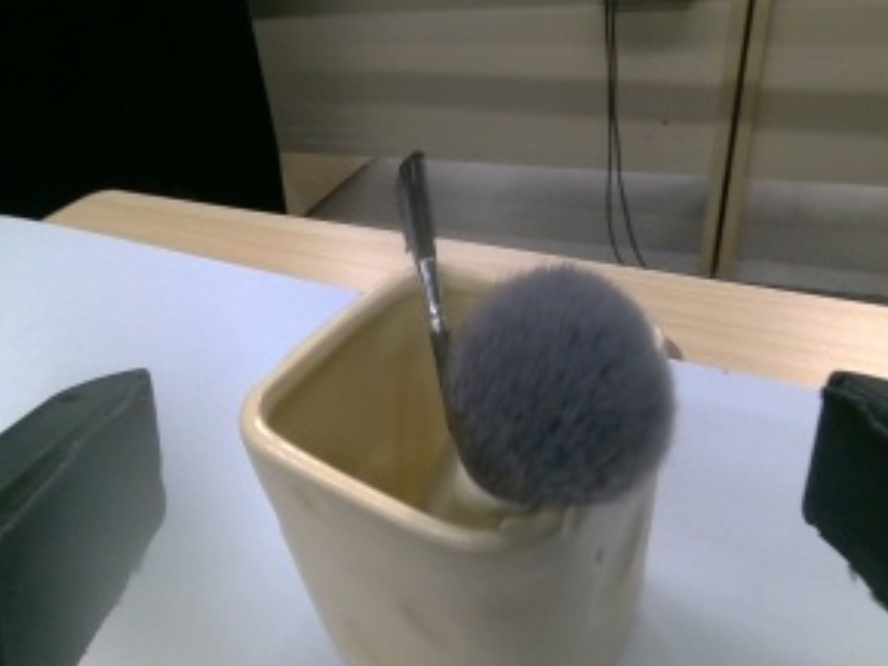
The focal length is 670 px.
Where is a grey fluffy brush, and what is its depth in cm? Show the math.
Position in the image: (560, 385)
Edges: (560, 265), (560, 507)
Size in the image = 507 - 265 = 242 px
Real size ≈ 3.4 cm
Depth = focal length * real size / size in the image = 670 * 3.4 / 242 = 9.4 cm
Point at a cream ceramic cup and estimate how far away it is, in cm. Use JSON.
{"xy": [462, 547], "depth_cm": 12.0}
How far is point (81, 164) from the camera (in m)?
1.00
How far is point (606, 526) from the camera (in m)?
0.14
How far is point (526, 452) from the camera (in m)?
0.09
